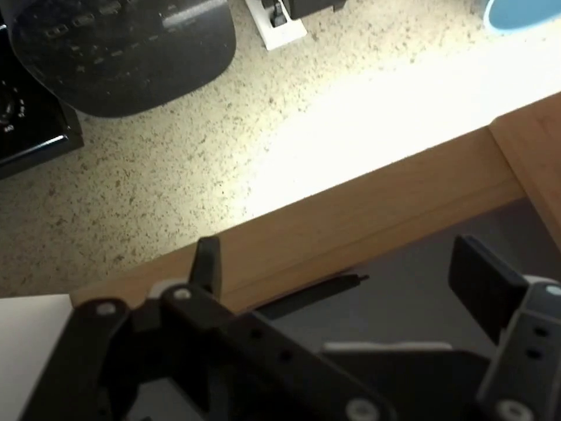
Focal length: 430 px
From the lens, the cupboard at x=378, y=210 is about 36.5 cm away.
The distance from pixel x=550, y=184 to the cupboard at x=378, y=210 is 12.8 cm.
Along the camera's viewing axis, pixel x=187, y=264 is 36.0 cm out.
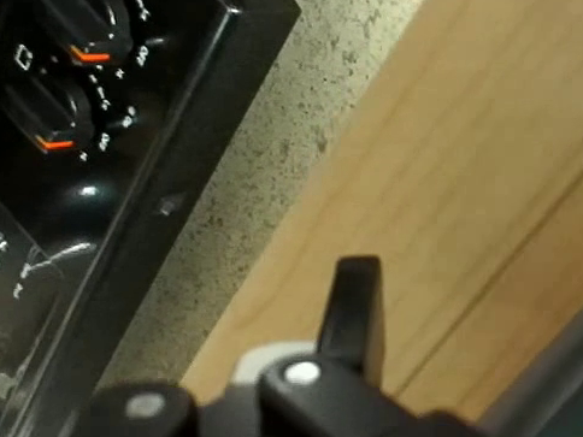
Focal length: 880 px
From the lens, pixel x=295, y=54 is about 64.0 cm away.
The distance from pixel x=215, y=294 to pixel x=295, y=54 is 21.5 cm.
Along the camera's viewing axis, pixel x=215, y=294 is 74.1 cm out.
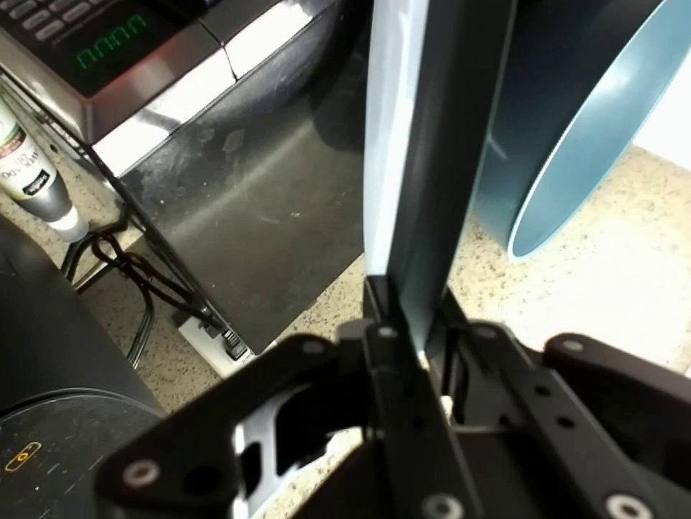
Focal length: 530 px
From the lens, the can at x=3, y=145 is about 45.5 cm away.
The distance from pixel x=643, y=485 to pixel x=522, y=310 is 54.8 cm.
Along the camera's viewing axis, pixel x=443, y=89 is 10.5 cm out.
